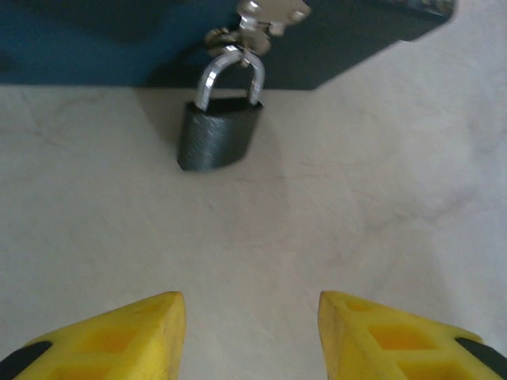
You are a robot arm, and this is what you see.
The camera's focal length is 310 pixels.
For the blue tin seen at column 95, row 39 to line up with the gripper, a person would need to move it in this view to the right.
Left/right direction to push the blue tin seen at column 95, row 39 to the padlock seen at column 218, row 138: right.
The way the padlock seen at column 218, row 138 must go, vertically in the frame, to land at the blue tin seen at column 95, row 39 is up.
